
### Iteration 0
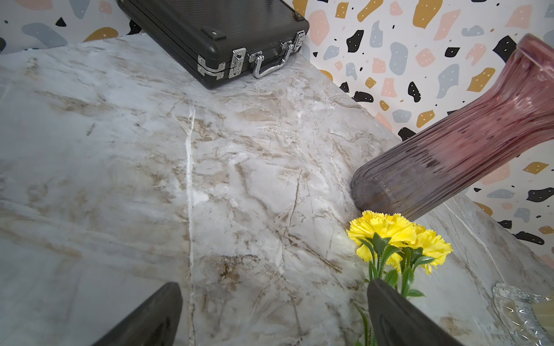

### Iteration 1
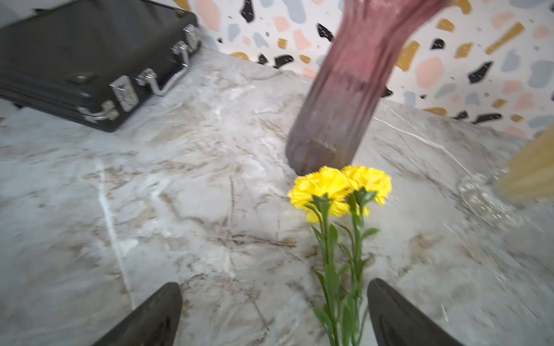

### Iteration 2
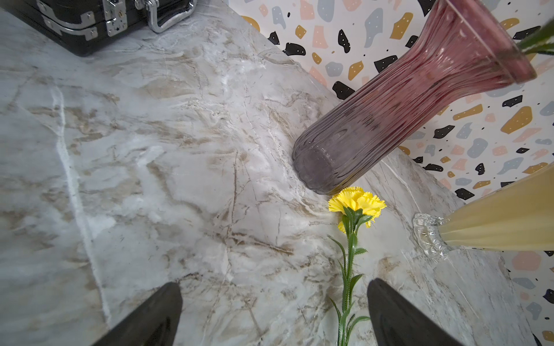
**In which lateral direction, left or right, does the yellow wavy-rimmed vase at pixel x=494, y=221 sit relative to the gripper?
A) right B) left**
A

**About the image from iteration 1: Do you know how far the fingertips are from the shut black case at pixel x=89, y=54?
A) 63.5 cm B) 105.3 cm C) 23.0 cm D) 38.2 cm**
D

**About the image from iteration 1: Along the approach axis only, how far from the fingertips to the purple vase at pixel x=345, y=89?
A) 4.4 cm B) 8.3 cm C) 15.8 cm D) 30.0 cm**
C

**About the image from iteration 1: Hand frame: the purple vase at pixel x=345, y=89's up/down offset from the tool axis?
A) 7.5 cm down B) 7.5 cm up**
B

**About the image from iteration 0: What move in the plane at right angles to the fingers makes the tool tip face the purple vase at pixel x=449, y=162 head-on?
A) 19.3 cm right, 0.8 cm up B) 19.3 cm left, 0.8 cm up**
A

